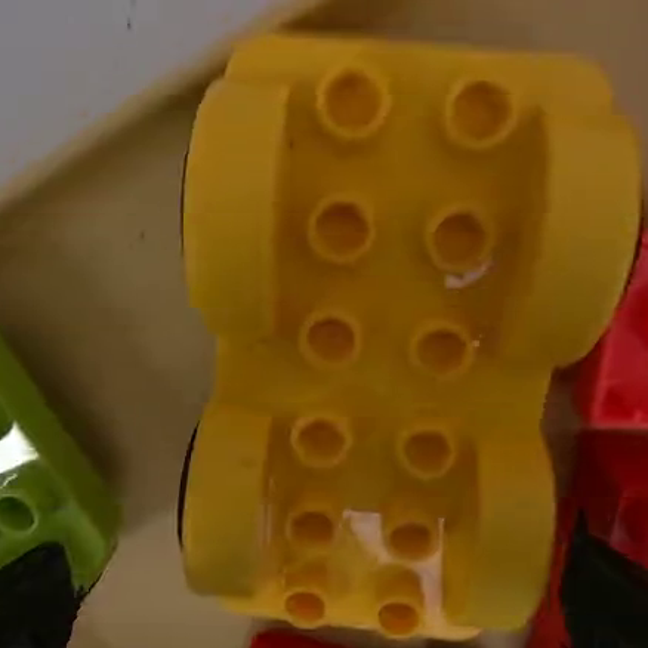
Q1. Is the yellow block's width bigger than 30 millimeters?
A1. yep

Q2. Estimate the distance from the camera to the yellow block.
A2. 78 millimeters

Q3. Work out how long the yellow block is.
A3. 90 millimeters

